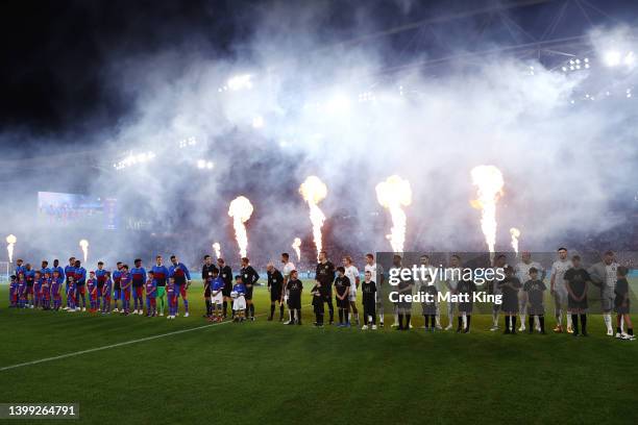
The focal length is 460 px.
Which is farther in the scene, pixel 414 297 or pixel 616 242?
pixel 616 242

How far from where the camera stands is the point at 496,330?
11367 millimetres

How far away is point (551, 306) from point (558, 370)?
11730mm

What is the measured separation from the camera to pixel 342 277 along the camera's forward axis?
1234cm

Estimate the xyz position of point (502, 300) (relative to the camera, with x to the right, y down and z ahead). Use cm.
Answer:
(453, 217, 1126)

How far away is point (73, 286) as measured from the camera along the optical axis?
1698 centimetres

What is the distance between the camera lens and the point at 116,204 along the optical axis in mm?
48250

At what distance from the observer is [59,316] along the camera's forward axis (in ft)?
50.5

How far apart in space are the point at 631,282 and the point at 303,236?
34526 mm

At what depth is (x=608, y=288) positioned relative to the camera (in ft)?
35.1

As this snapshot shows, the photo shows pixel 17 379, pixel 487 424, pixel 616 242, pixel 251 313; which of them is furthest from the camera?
pixel 616 242

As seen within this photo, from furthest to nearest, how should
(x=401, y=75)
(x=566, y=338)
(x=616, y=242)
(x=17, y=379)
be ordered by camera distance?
(x=616, y=242) → (x=401, y=75) → (x=566, y=338) → (x=17, y=379)

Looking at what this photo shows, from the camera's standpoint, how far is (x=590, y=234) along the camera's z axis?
136ft

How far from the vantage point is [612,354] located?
8453mm

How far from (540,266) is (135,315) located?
40.9ft

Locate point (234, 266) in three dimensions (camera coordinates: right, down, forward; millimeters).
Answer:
(-9634, 6088, 51906)

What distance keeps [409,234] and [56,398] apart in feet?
151

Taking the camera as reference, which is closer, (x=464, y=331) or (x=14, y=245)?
(x=464, y=331)

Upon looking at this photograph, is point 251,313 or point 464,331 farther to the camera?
point 251,313

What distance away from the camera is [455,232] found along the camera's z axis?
4856 cm

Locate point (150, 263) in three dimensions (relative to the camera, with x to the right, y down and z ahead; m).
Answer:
(-20.03, 6.02, 54.47)

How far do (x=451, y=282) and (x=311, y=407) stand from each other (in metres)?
6.81

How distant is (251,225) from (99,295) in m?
42.2
